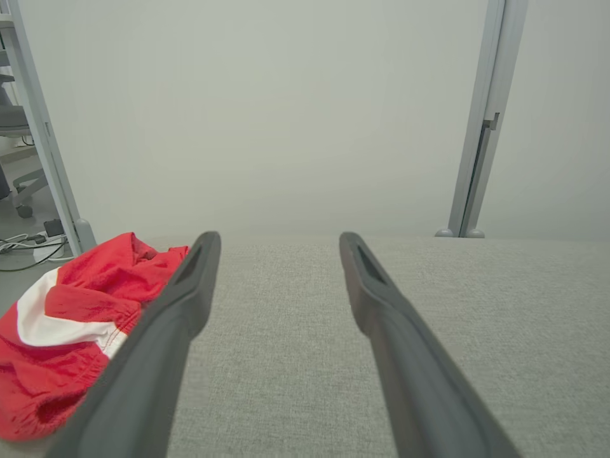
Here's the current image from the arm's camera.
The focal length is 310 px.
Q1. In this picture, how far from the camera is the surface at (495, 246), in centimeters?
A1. Its depth is about 42.9 cm.

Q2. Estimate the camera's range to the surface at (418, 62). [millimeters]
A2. Somewhere near 597 mm.

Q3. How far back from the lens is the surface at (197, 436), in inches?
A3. 8.0 in.

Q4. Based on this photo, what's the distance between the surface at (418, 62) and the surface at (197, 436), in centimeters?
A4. Around 67.1 cm.

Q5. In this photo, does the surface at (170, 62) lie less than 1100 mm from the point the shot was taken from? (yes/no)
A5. yes

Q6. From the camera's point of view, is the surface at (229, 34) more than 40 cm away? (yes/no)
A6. yes

